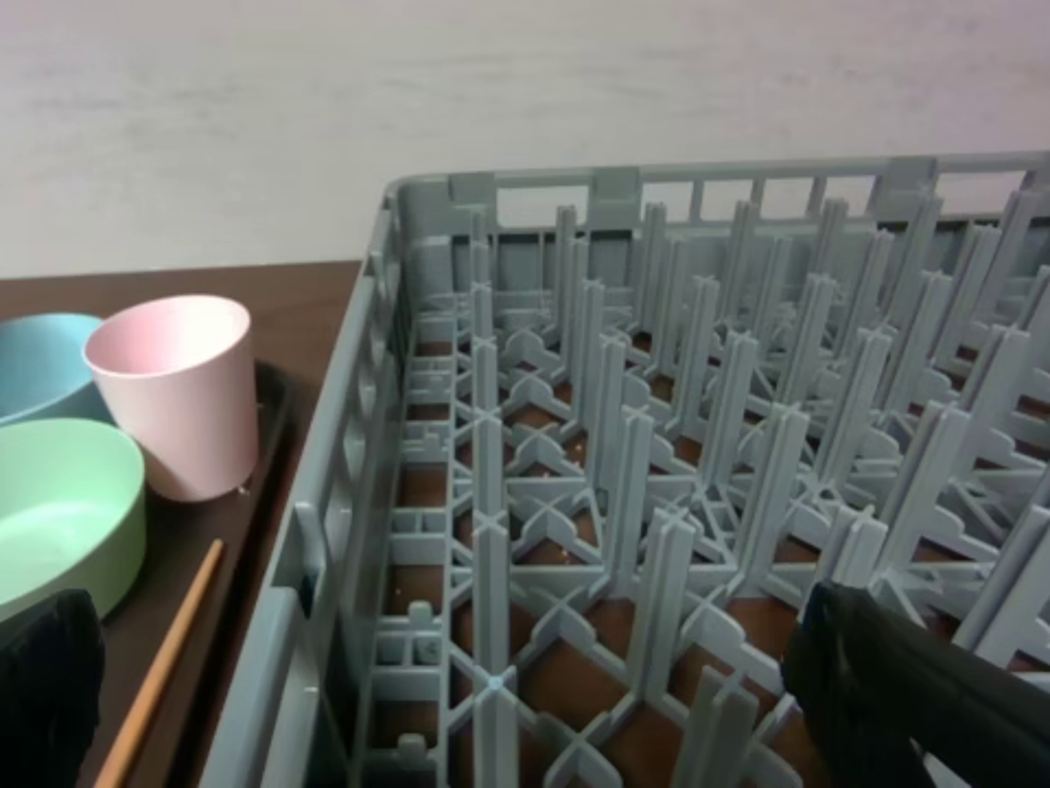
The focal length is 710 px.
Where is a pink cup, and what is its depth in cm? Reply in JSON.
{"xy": [206, 373], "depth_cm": 30.8}
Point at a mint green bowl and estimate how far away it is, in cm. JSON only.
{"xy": [7, 524], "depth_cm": 33.6}
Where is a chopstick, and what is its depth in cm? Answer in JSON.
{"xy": [152, 688], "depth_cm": 26.1}
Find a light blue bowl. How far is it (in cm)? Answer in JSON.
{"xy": [1, 379], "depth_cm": 42.5}
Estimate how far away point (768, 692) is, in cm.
24.6
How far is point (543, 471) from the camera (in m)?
0.35
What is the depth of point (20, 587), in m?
0.31
